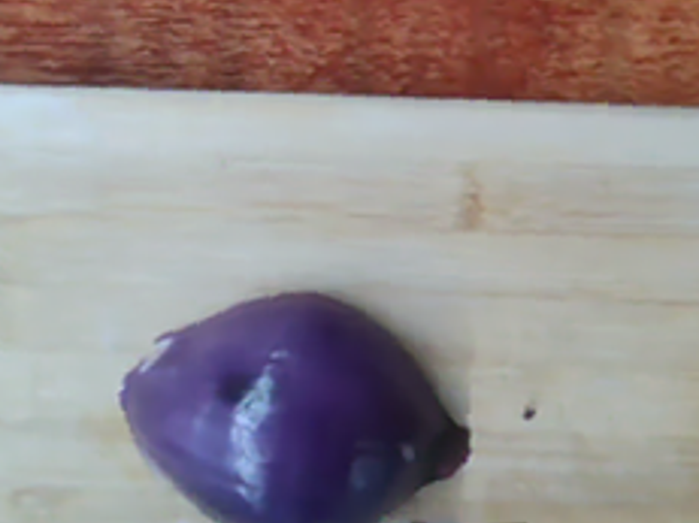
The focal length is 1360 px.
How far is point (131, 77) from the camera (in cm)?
42.3
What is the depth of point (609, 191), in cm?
40.6
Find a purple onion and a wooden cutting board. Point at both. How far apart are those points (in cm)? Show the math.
Purple onion: pixel (295, 427), depth ~ 37.4 cm
Wooden cutting board: pixel (630, 264), depth ~ 40.5 cm
Difference across the image ~ 10.5 cm
Depth difference = 40.5 - 37.4 = 3.1 cm
Straight-line distance = sqrt(difference across the image**2 + depth difference**2) = sqrt(10.5**2 + 3.1**2) = 10.9 cm
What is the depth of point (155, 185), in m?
0.41
